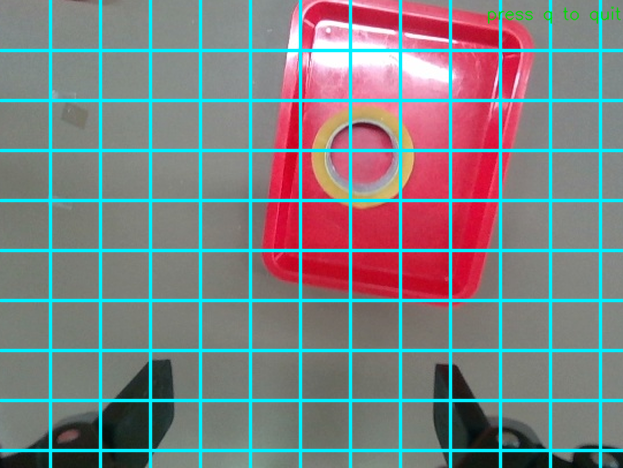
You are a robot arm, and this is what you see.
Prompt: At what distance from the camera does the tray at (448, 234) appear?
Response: 55.3 cm or so.

